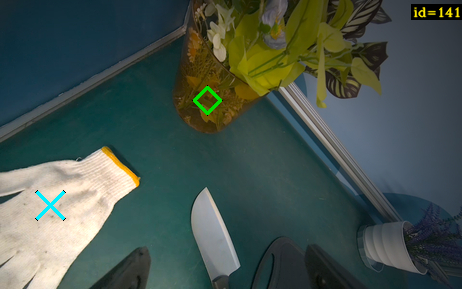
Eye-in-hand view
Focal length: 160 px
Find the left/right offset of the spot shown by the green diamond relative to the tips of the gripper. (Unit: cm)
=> 3.5 cm left
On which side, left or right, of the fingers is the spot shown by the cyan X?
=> left
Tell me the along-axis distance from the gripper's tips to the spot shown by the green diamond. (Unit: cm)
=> roughly 22.3 cm
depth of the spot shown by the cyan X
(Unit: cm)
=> roughly 20.1 cm
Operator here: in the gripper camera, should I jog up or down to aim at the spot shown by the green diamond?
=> up
